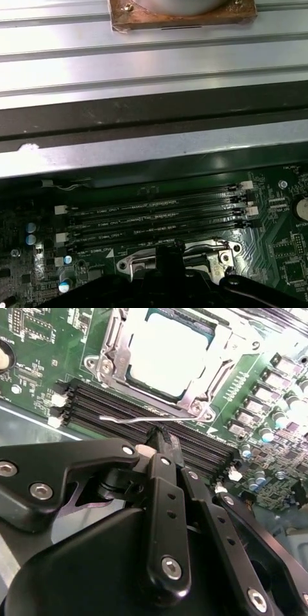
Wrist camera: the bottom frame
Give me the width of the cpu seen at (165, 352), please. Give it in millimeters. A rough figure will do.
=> 48 mm.
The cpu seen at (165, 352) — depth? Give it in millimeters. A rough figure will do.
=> 161 mm.
